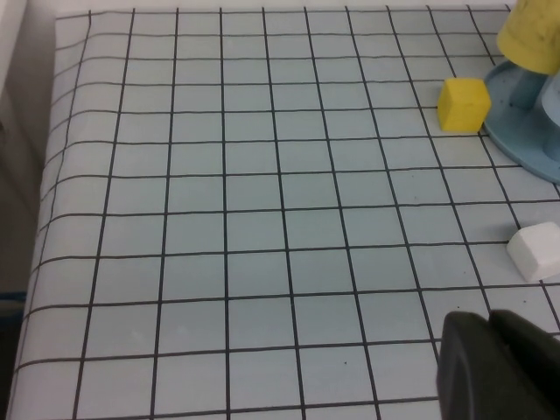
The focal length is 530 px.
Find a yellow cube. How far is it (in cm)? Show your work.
Pixel: (462, 103)
Endpoints: (463, 78), (463, 132)
Size in the image = 132 - 78 = 54 px
Actual size ≈ 5.5 cm
Depth = focal length · actual size / size in the image = 530 · 5.5 / 54 = 54.0 cm
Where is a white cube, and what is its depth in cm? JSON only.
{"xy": [535, 252], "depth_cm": 43.5}
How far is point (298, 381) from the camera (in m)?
0.39
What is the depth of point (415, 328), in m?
0.42
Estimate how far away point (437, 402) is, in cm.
38.3
